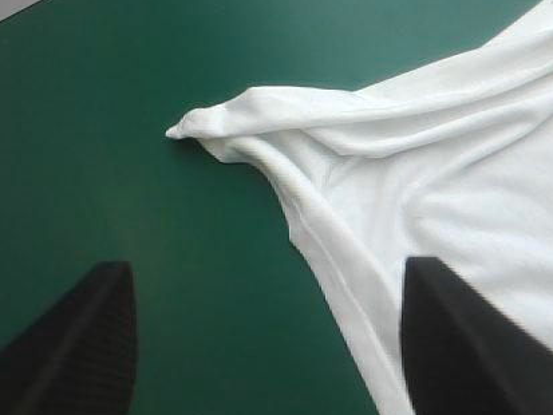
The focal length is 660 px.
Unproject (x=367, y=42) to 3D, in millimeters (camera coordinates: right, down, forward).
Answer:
(71, -129, 507)

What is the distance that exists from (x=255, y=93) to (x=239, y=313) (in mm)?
161

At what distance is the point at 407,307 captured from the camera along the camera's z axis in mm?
116

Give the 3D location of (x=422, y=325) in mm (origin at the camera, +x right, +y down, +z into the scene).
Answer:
(23, 18, 107)

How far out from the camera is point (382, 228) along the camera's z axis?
0.453 meters

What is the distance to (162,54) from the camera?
0.568 metres

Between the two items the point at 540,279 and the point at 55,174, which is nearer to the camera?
the point at 540,279

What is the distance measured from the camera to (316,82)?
0.509 m

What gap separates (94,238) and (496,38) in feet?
1.113

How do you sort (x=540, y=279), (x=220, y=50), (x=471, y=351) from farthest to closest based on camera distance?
(x=220, y=50)
(x=540, y=279)
(x=471, y=351)

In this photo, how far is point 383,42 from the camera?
50.2 centimetres

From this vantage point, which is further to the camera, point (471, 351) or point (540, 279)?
point (540, 279)

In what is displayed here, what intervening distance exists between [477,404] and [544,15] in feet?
1.459

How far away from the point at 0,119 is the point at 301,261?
32.6cm

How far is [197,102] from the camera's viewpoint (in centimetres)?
53.8

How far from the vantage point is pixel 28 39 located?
62.7 centimetres

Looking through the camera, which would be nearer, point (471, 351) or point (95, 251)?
point (471, 351)

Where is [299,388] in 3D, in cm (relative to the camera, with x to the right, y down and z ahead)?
(1.4, 11.4, 43.8)

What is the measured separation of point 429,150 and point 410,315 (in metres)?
0.361

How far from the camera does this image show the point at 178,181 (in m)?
0.518

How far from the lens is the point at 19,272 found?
0.537 metres

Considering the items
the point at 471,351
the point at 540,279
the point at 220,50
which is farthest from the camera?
the point at 220,50

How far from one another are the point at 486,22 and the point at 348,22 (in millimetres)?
104
